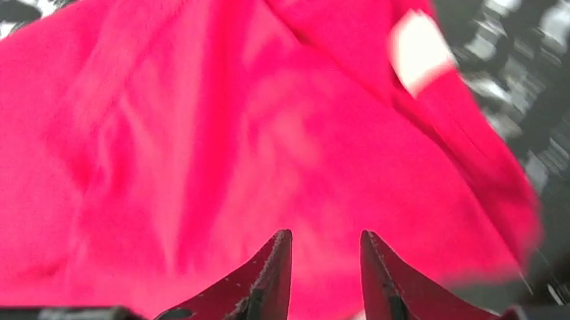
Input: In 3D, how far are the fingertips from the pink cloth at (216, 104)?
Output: 10.2 cm
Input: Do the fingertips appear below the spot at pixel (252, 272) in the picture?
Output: no
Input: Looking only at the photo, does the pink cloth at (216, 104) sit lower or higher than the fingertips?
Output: higher
